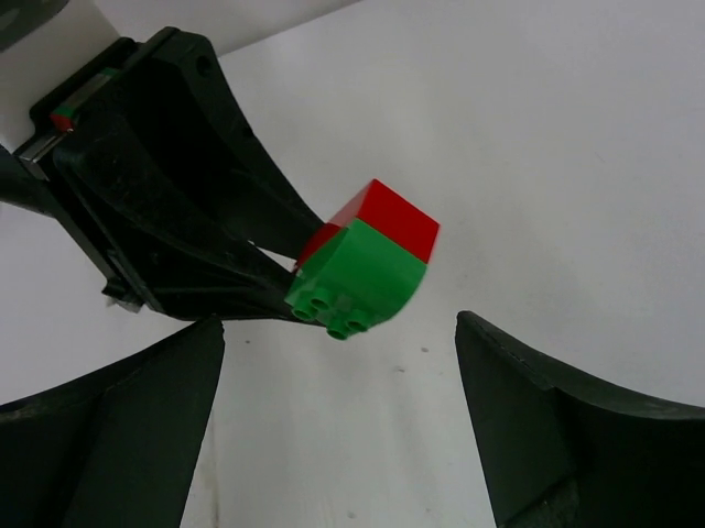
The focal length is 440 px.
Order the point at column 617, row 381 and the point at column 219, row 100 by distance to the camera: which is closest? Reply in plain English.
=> The point at column 219, row 100 is nearer the lens.
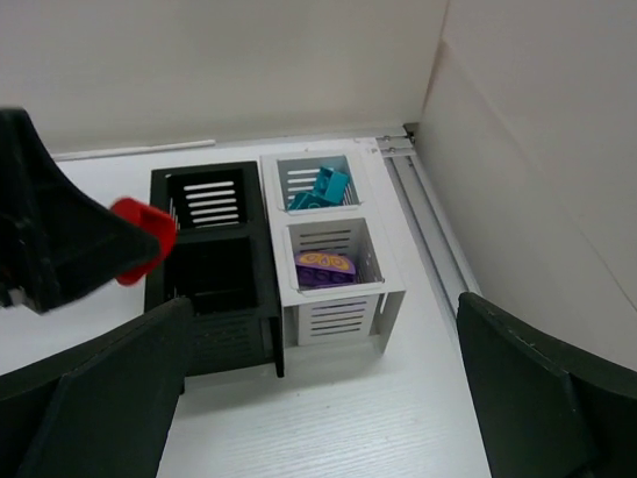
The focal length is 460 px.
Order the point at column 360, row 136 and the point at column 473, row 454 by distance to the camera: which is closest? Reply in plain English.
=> The point at column 473, row 454 is nearer the lens.
